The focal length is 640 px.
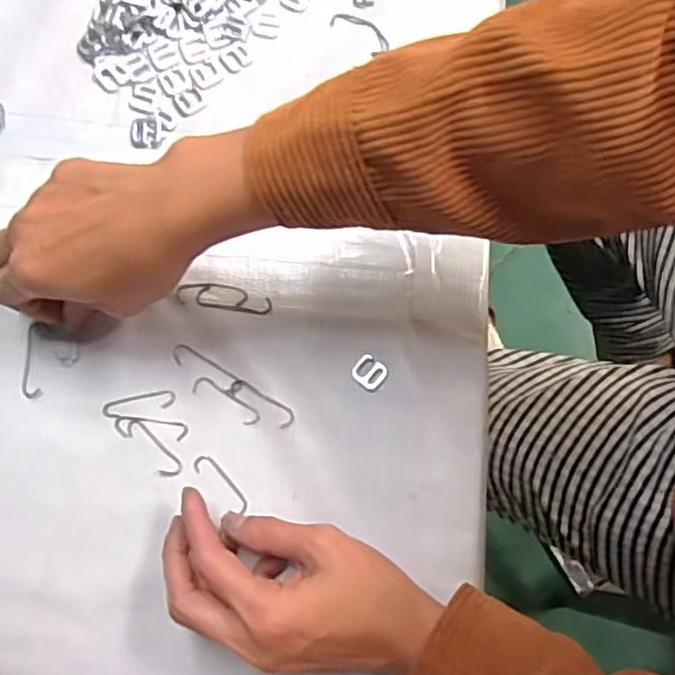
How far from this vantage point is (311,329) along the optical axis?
1.233ft

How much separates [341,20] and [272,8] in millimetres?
46

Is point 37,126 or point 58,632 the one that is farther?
point 37,126

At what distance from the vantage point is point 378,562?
30.7 cm

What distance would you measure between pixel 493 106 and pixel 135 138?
9.67 inches

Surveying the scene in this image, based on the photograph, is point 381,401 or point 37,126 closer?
point 381,401

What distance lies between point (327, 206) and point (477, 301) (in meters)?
0.14

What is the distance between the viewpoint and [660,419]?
0.44 metres

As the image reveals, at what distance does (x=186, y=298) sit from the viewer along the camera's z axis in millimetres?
383

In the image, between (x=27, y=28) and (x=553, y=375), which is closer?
(x=27, y=28)

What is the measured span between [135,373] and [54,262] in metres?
0.09

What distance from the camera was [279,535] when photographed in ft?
1.02

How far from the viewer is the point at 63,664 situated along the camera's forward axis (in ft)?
1.08

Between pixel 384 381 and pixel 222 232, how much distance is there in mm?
126

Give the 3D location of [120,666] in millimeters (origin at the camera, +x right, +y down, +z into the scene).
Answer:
(-114, 174, 329)

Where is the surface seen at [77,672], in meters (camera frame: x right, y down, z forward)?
(-0.135, 0.176, 0.328)

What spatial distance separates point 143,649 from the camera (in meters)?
0.33

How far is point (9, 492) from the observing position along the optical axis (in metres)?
0.36

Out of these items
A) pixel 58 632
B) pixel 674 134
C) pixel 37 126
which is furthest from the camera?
pixel 37 126

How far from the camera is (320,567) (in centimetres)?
29.4

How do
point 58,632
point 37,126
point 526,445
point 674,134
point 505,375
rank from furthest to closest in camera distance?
point 505,375 > point 526,445 > point 37,126 > point 58,632 > point 674,134

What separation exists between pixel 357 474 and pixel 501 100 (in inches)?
7.94

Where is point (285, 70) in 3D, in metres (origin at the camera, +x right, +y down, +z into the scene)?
(-0.031, -0.165, 0.423)
